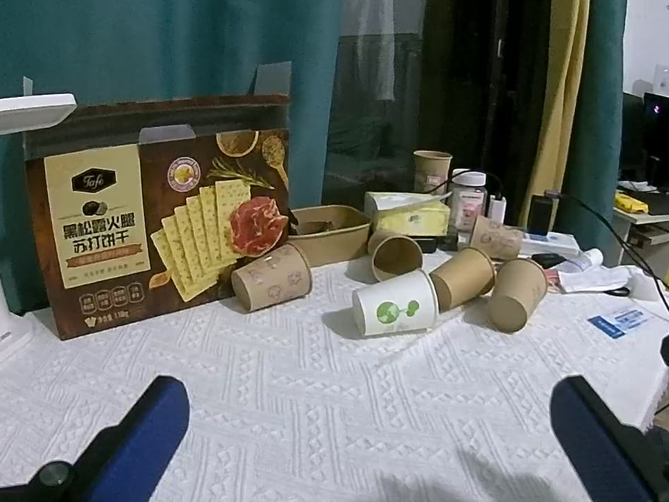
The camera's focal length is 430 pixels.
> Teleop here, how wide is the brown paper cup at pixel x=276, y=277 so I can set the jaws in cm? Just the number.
6.0
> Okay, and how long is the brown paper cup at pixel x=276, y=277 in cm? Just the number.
9.5
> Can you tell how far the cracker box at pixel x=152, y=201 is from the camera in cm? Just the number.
44.0
